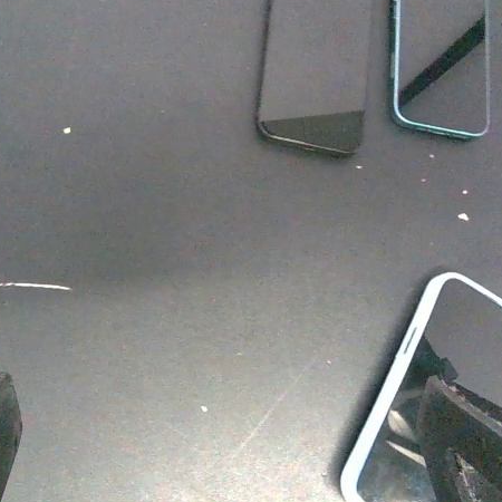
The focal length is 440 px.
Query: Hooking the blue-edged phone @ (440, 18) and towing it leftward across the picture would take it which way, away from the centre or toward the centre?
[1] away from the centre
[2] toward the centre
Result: [2] toward the centre
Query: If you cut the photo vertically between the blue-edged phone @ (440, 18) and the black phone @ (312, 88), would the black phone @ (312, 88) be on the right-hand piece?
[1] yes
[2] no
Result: [2] no
